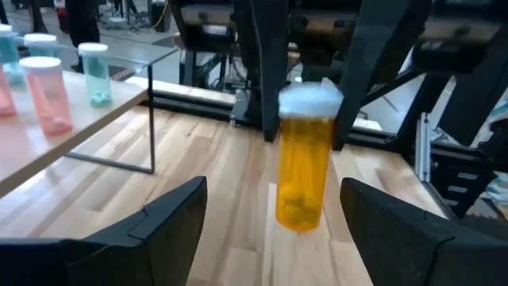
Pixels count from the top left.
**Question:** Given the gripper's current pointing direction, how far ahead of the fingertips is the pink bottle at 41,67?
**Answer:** Approx. 4 inches.

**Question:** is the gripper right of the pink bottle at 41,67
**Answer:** Yes

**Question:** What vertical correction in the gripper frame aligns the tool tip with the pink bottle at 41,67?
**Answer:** Up by 2 inches.

